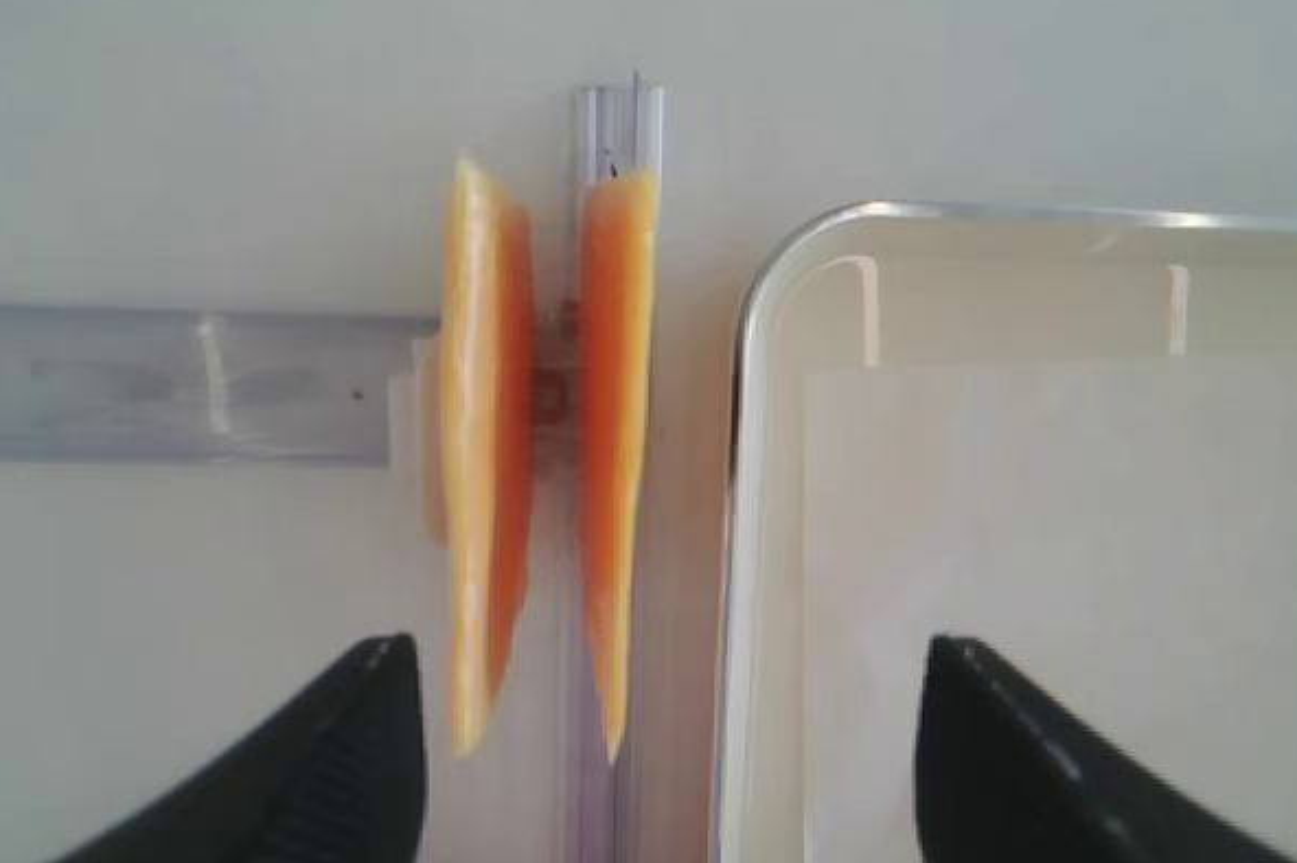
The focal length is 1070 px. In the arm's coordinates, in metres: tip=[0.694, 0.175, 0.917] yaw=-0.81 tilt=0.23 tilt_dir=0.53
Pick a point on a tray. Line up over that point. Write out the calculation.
Tray: pixel (1015, 228)
Going straight down, the gripper lands at: (653, 575)
Error right in the image ≈ 0.081 m
Error up in the image ≈ 0.054 m
Image right, in the arm's axes = (cos(yaw), sin(yaw)) = (cos(-0.81), sin(-0.81)) = (0.689, -0.724)
Image up, in the arm's axes = (-sin(yaw), cos(yaw)) = (0.724, 0.689)
Move = error right · image right + error up · image up = 0.081 · (0.689, -0.724) + 0.054 · (0.724, 0.689) = (0.095, -0.021) m
Goal = tip + move = (0.694, 0.175) + (0.095, -0.021) = (0.789, 0.154) m
Distance to move = √(0.095² + (-0.021)²) = 0.097 m
Already lined up (within 0.02 m)? 0.097 ≥ 0.02, so no
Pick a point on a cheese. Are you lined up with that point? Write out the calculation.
Cheese: pixel (487, 450)
Going straight down, the gripper lands at: (653, 575)
Error right in the image ≈ -0.025 m
Error up in the image ≈ 0.021 m
Image right, in the arm's axes = (cos(yaw), sin(yaw)) = (cos(-0.81), sin(-0.81)) = (0.689, -0.724)
Image up, in the arm's axes = (-sin(yaw), cos(yaw)) = (0.724, 0.689)
Move = error right · image right + error up · image up = -0.025 · (0.689, -0.724) + 0.021 · (0.724, 0.689) = (-0.002, 0.033) m
Goal = tip + move = (0.694, 0.175) + (-0.002, 0.033) = (0.692, 0.208) m
Distance to move = √((-0.002)² + 0.033²) = 0.033 m
Lined up (within 0.02 m)? 0.033 ≥ 0.02, so no
